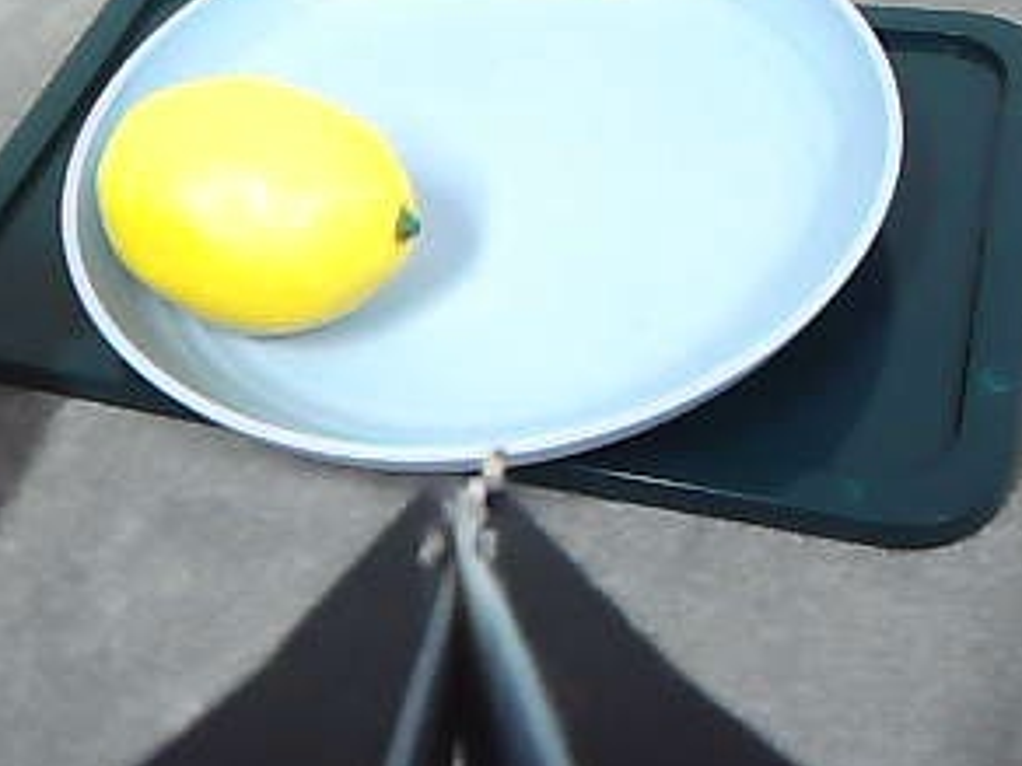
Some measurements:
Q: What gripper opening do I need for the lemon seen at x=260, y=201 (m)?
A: 0.070 meters.
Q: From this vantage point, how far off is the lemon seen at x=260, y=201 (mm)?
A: 333 millimeters.
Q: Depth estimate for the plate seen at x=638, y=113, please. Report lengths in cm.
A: 39.9 centimeters.
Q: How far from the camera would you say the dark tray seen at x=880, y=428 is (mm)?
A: 332 millimeters.
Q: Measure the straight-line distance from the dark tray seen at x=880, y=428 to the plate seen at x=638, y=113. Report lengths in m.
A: 0.107 meters.
